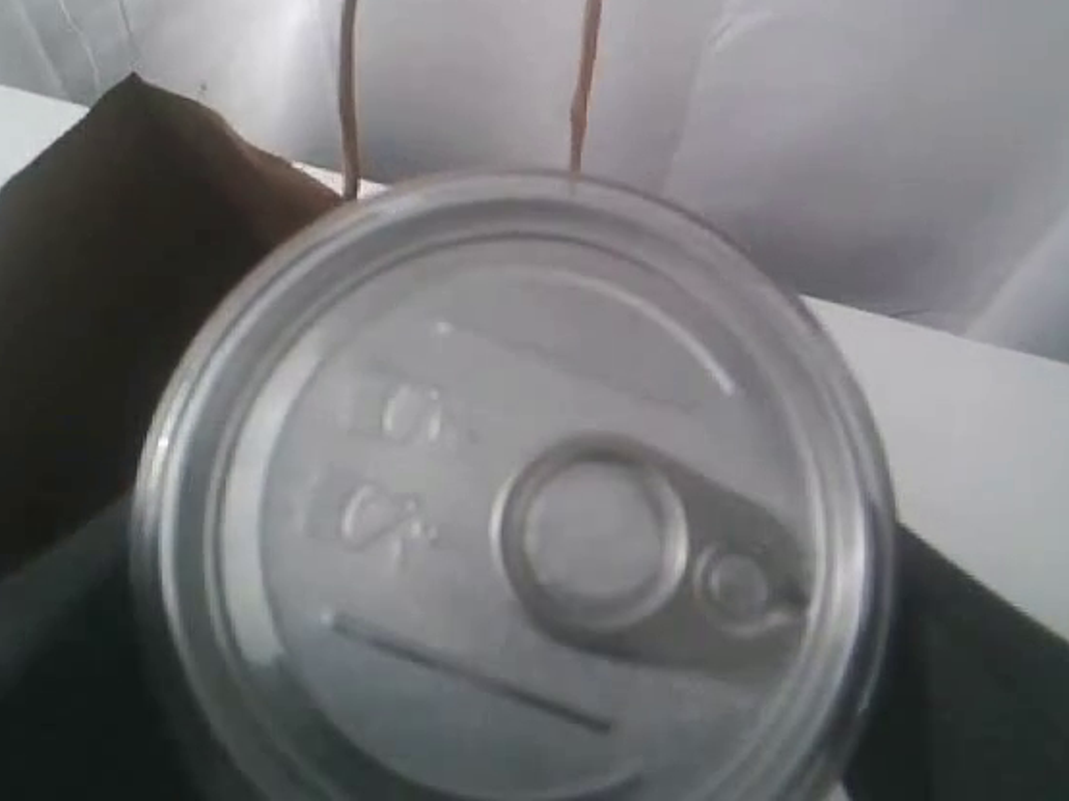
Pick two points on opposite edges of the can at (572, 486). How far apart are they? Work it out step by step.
Physical size ≈ 8.3 cm
Endpoints: (137, 486), (888, 486)
Size in the image = 888 - 137 = 751 px
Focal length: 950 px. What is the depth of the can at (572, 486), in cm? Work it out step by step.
Depth = focal length × physical size / size in the image = 950 × 8.3 / 751 = 10.5 cm
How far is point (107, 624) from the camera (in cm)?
8.8
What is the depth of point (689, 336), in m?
0.113
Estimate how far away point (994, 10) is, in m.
0.501
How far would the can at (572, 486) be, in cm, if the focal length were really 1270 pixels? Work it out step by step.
Depth = focal length × physical size / size in the image = 1270 × 8.3 / 751 = 14.0 cm
